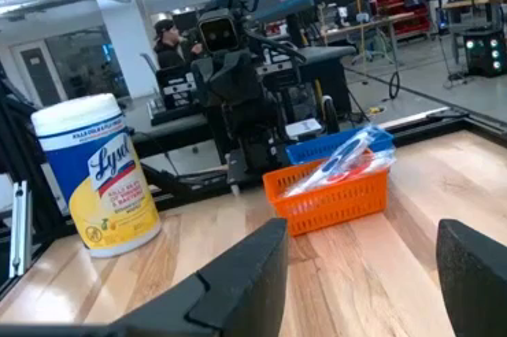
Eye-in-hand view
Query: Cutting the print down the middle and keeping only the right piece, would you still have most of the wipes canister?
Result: no
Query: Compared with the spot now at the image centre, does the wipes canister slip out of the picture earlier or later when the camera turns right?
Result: earlier
